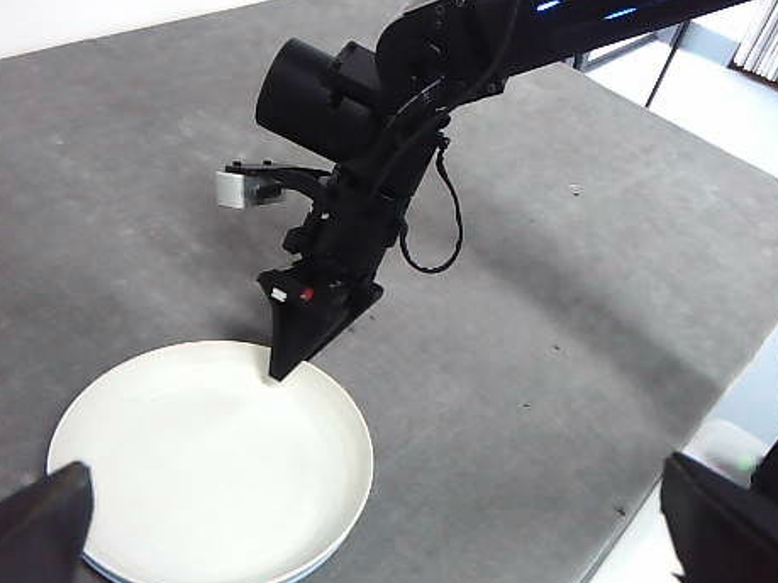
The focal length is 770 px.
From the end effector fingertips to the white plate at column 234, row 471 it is 16.4 inches.
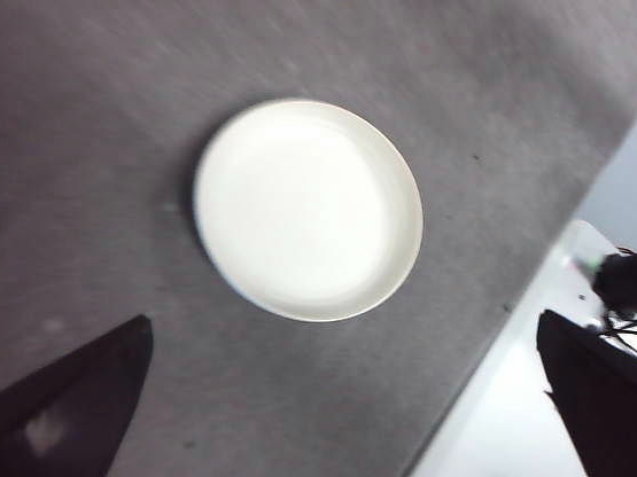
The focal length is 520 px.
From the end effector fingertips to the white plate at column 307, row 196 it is 14.3 inches.
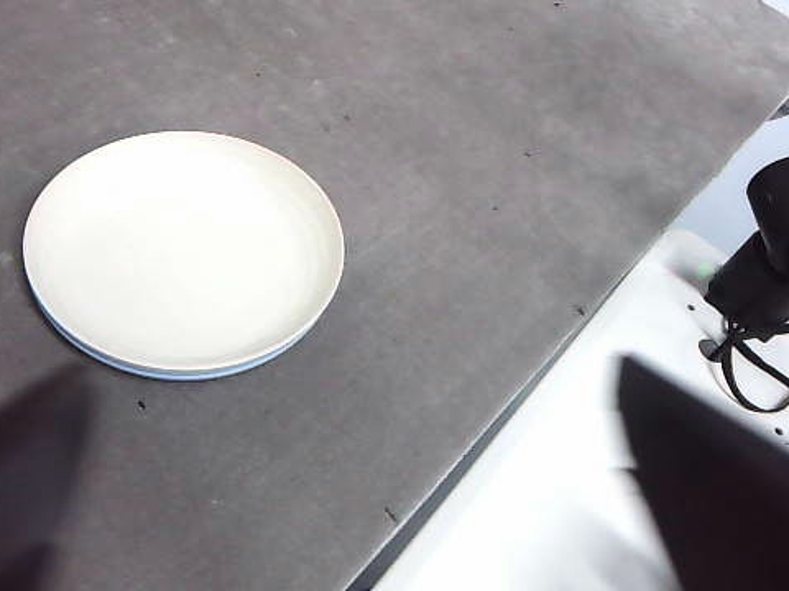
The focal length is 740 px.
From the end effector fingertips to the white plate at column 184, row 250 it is 16.1 inches.
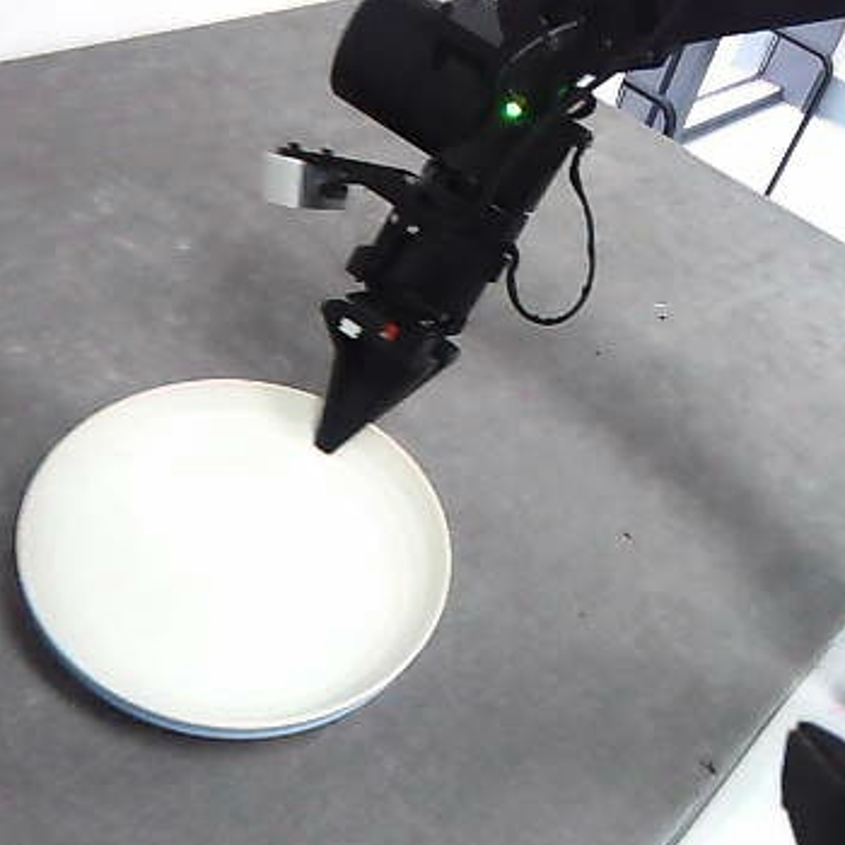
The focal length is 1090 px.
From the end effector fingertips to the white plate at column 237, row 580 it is 17.4 inches.
